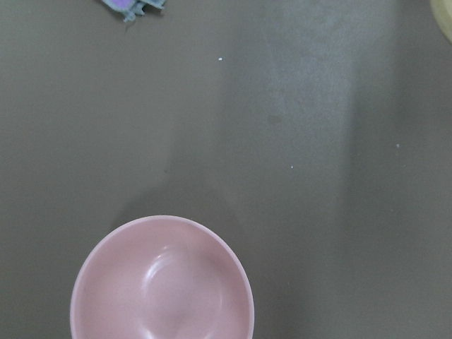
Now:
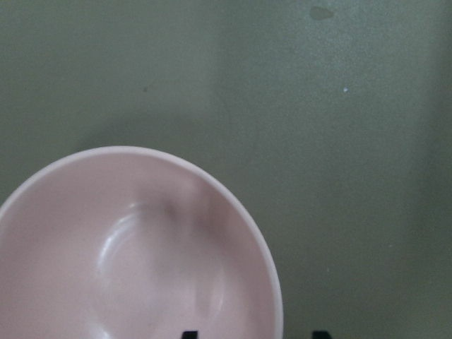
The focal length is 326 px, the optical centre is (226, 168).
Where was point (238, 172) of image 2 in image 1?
[228, 222]
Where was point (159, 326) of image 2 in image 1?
[182, 327]
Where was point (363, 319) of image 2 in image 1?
[313, 314]
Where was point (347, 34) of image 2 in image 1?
[291, 132]
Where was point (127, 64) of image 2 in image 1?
[153, 155]
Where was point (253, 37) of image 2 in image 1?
[233, 135]
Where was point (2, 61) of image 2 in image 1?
[70, 156]
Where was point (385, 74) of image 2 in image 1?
[316, 156]
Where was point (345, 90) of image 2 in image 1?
[292, 166]
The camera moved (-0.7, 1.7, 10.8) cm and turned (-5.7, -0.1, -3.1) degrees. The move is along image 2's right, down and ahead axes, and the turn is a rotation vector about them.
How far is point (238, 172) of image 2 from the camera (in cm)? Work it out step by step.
Same point in image 1: (228, 222)
Lens distortion: small
Without the rotation = (228, 222) rotated by (5.7, 0.1, 3.1) degrees = (227, 189)
Shift in y = 189 - 172 = 17 px
Pixels from centre = 189 - 168 = 21 px
Depth = (focal length * move down - pixels from centre * move ahead) / shift = (326 * 1.7 - 21 * 10.8) / 17 = (554.2 - 226.8) / 17 = 327.4 / 17 = 19.3 cm
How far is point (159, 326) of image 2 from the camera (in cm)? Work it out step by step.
Same point in image 1: (182, 327)
Lens distortion: small
Without the rotation = (182, 327) rotated by (5.7, 0.1, 3.1) degrees = (177, 286)
Shift in y = 286 - 326 = -40 px
Pixels from centre = 286 - 168 = 118 px
Depth = (focal length * move down - pixels from centre * move ahead) / shift = (326 * 1.7 - 118 * 10.8) / (-40) = (554.2 - 1274.4) / (-40) = -720.2 / (-40) = 18.0 cm
